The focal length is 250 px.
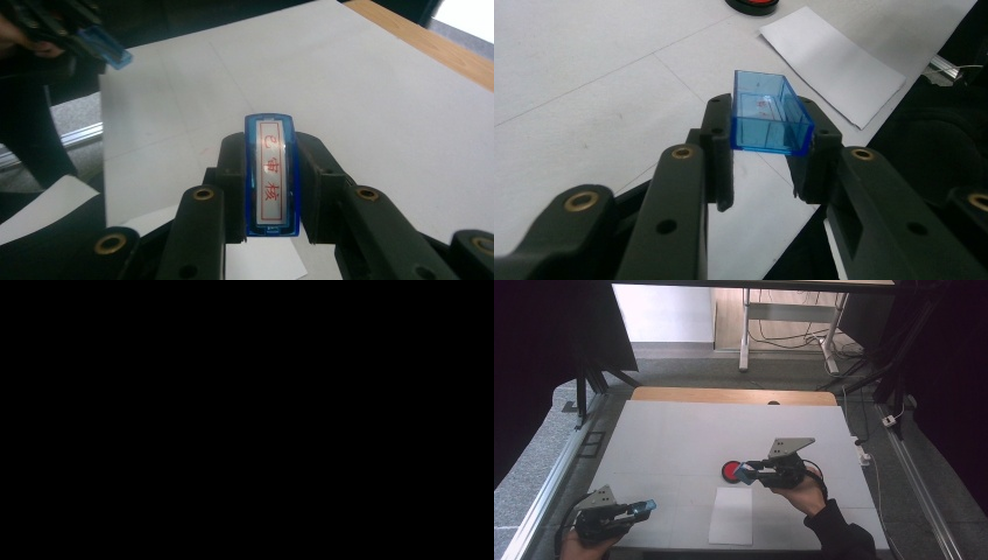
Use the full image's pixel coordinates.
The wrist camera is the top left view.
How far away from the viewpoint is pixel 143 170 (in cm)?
29.6

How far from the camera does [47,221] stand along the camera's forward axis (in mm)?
282

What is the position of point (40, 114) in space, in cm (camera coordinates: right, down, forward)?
(-31.1, -3.9, 38.0)

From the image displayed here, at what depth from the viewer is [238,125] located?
0.33m

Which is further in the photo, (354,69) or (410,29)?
(410,29)

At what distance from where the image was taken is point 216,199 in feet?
0.22

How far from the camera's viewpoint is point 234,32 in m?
0.48

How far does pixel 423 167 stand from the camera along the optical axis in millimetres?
272

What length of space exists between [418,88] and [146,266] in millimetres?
408

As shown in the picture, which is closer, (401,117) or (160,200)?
(160,200)

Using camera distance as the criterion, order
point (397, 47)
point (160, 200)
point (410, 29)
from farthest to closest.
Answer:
point (410, 29)
point (397, 47)
point (160, 200)

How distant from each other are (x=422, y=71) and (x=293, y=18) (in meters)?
0.25

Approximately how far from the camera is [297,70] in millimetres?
395

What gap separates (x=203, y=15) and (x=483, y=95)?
1.08m

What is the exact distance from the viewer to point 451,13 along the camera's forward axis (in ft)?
4.99

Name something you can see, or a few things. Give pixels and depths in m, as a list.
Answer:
- blue stamp (270, 175): 0.082 m

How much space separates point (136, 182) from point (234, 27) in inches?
13.90

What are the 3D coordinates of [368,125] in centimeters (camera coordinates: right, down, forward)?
(15.3, -1.8, 31.6)
